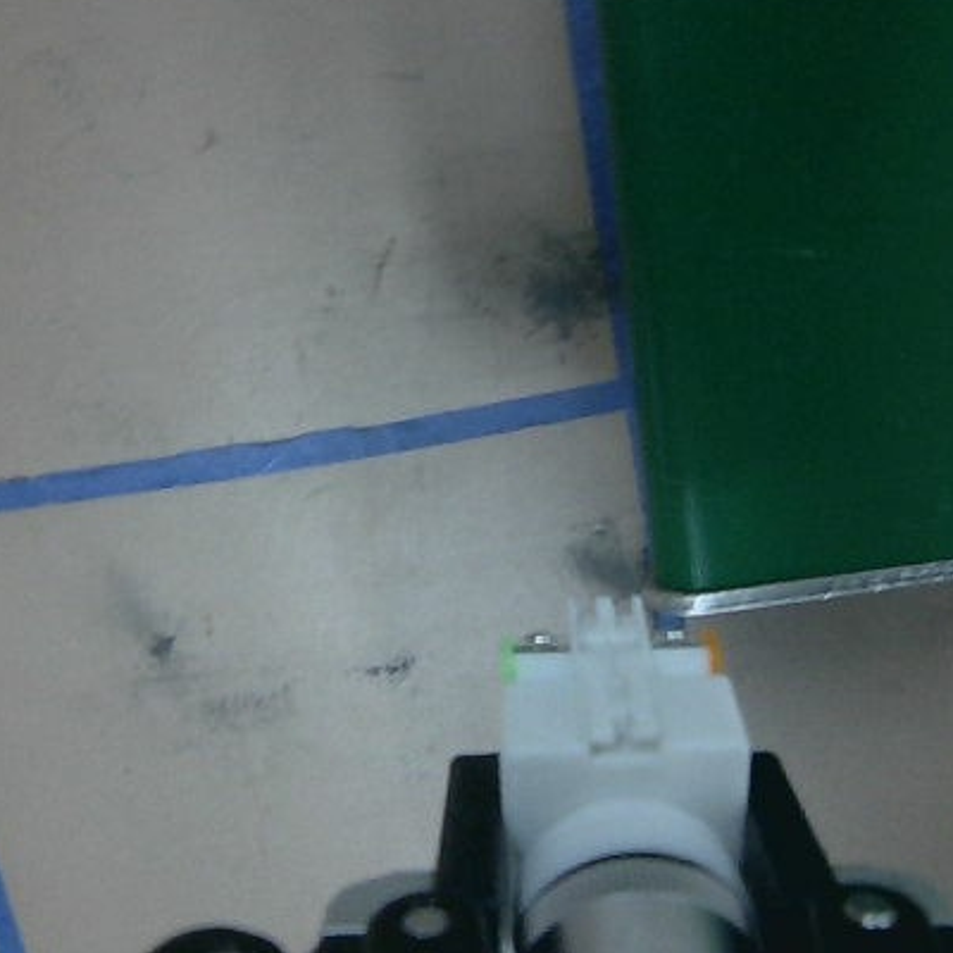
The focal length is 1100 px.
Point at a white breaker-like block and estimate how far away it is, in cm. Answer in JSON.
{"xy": [627, 754], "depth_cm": 13.1}
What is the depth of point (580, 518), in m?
0.349
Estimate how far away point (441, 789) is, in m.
0.369
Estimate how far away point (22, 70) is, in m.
0.317
